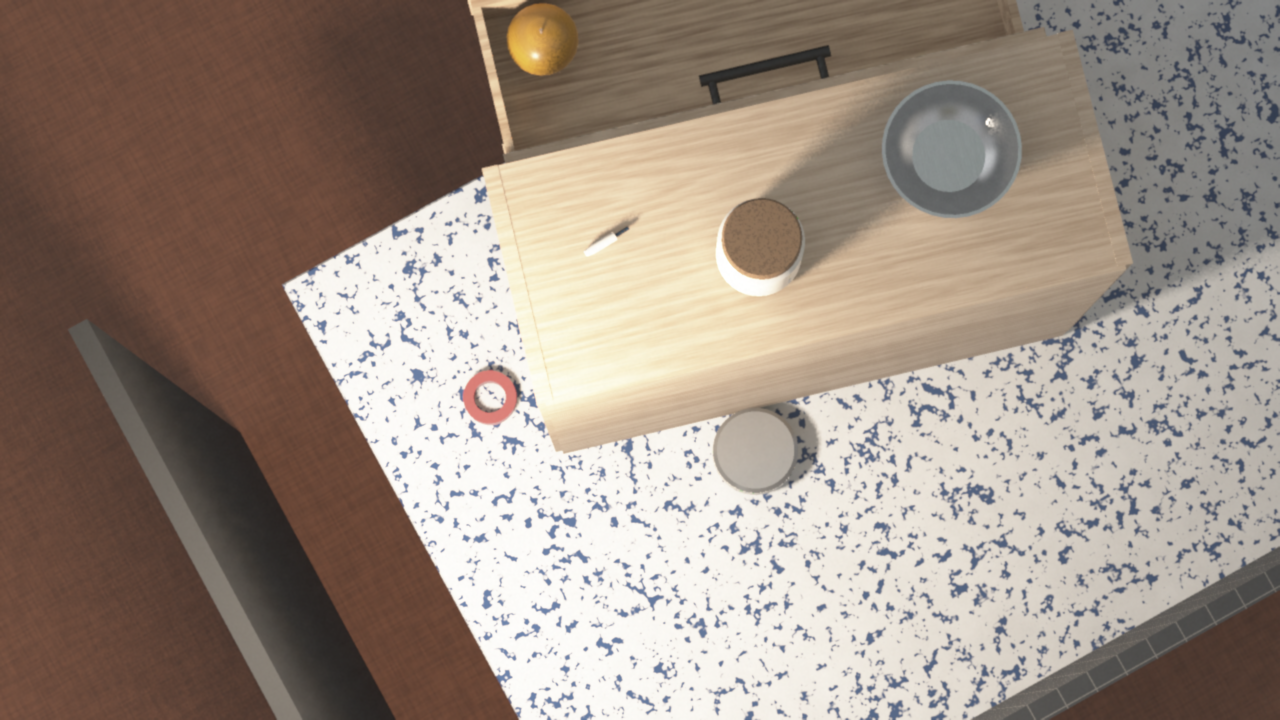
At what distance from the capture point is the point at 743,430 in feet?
10.683

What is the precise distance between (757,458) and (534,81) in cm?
46.6

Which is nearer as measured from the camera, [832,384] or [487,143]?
[832,384]

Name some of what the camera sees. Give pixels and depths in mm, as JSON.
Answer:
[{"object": "plug", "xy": [604, 242], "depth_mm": 2839}, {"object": "bowl", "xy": [951, 149], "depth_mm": 2849}]

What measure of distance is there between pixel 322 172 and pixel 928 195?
58.27 inches

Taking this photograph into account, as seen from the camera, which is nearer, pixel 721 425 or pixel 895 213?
pixel 895 213

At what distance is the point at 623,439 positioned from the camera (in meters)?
3.287

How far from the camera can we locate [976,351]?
3.250 meters

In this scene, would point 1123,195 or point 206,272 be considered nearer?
point 1123,195

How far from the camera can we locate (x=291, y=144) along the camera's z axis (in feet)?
13.673

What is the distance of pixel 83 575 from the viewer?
410.5cm

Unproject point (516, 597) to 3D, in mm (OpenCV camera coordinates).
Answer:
(-123, 237, 3274)

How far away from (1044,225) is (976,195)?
0.066 meters

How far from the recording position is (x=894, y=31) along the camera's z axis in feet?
9.994

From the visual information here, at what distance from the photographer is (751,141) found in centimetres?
285.6

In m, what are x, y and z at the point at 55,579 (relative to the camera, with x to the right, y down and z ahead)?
(-0.732, 0.275, 4.105)

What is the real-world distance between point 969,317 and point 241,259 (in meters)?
1.464

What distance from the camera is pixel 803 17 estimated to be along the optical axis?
3049 mm
